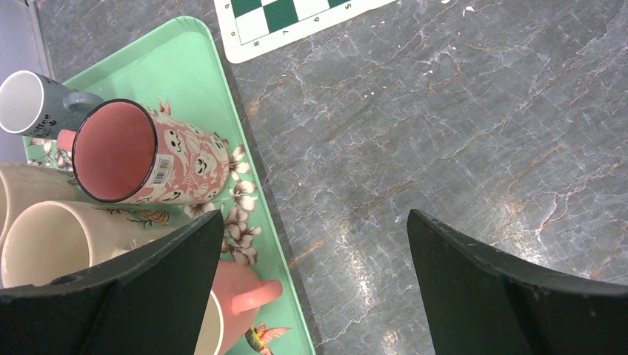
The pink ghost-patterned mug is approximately 3 in in width.
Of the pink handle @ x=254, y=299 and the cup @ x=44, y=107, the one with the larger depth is the cup.
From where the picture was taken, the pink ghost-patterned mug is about 11 in away.
